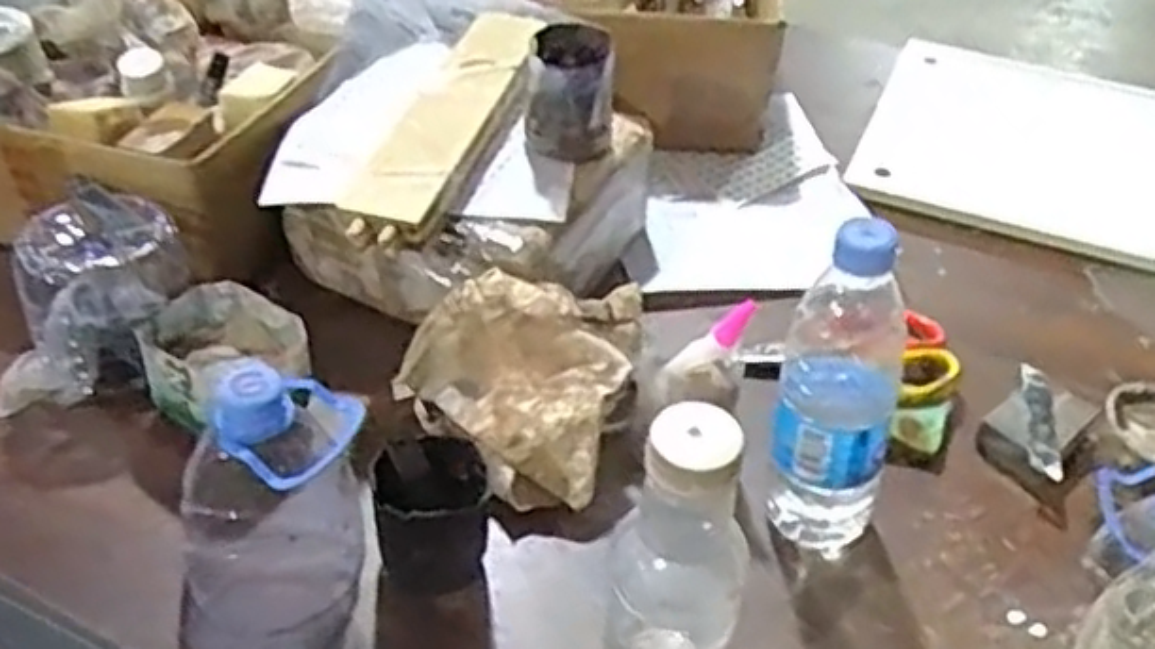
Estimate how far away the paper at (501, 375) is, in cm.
74.3
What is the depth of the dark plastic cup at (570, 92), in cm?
81.8
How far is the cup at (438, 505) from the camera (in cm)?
66.8
